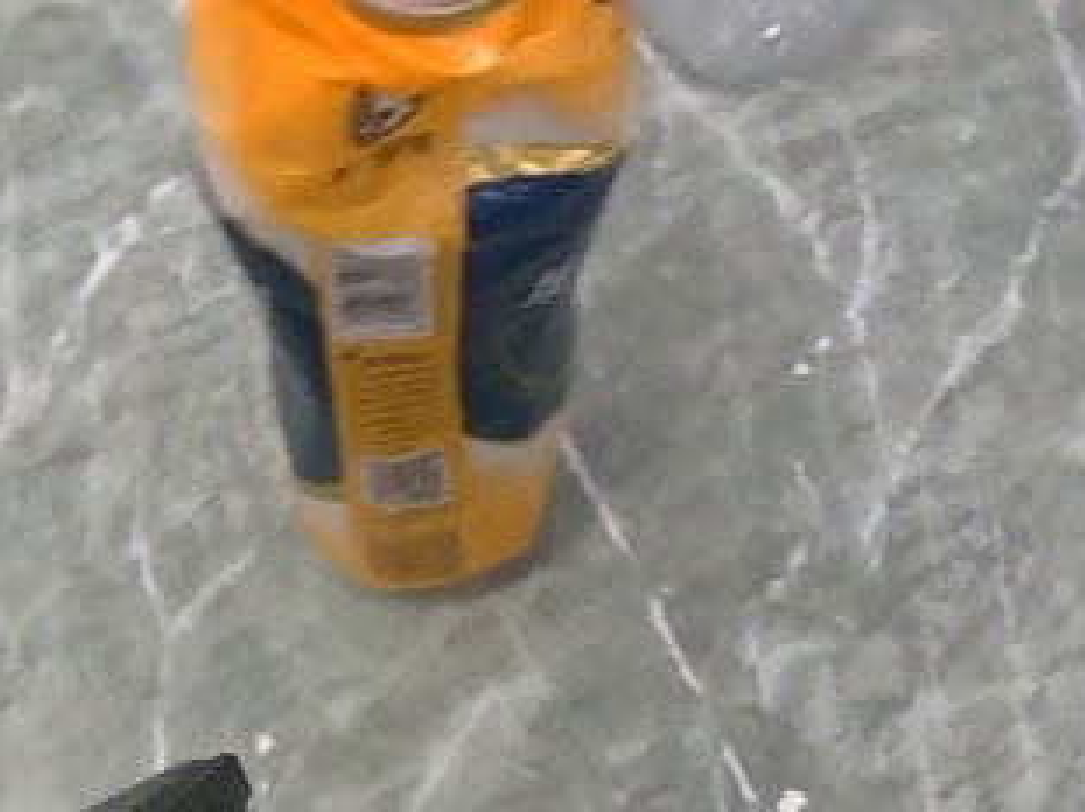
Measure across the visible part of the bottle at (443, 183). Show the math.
True size ≈ 6.1 cm
Edges: (208, 183), (614, 183)
Apparent size = 614 - 208 = 406 px
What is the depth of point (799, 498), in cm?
40.7
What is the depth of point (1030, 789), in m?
0.393
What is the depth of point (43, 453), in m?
0.370
